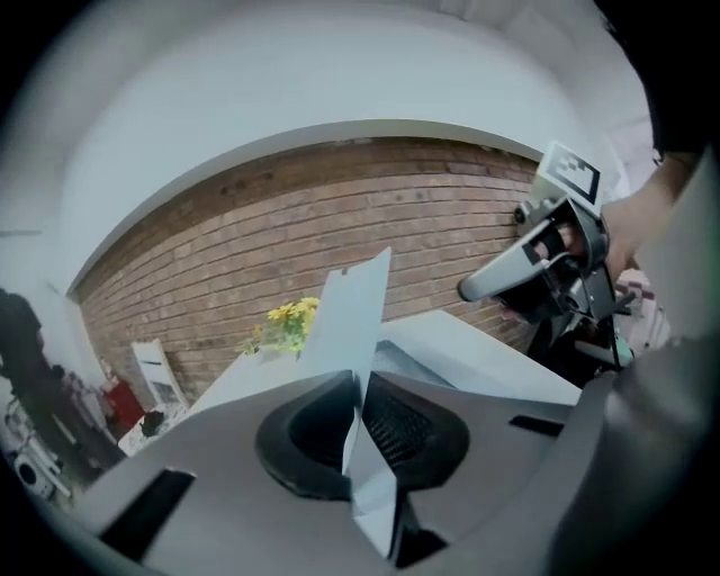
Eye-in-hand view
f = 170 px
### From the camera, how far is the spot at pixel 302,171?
The depth is 0.525 meters.

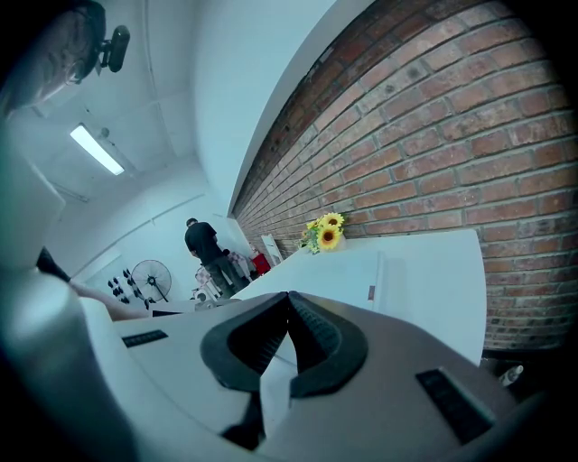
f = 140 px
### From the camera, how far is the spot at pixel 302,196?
The depth is 0.775 meters.

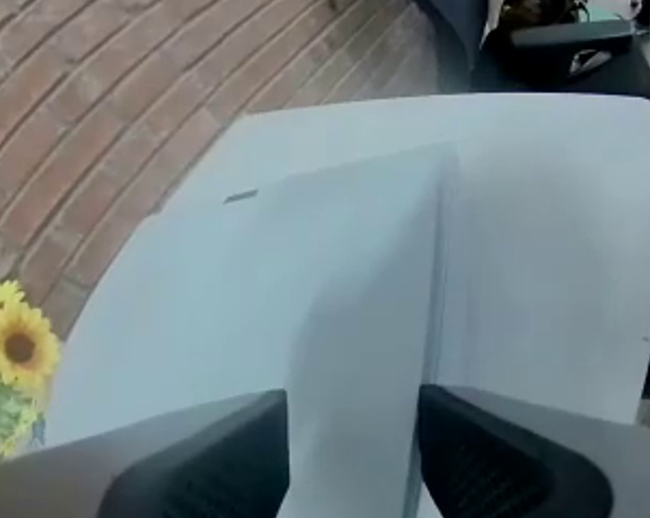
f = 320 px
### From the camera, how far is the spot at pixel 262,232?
The depth is 0.187 meters.

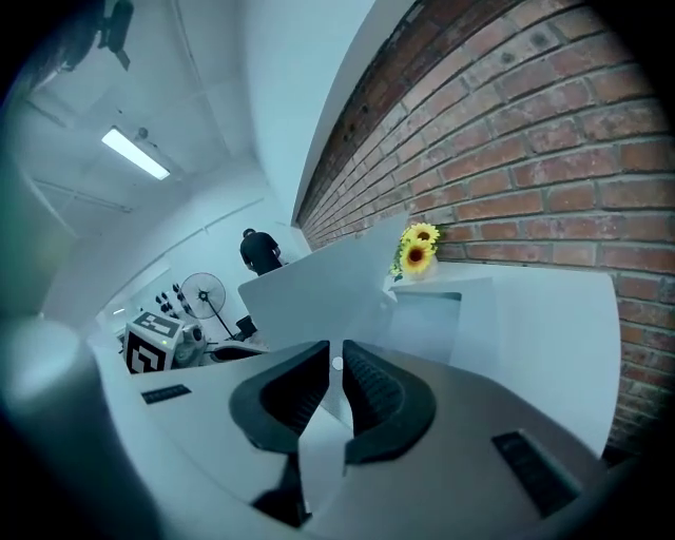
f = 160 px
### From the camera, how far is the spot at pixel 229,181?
The depth is 2.428 meters.

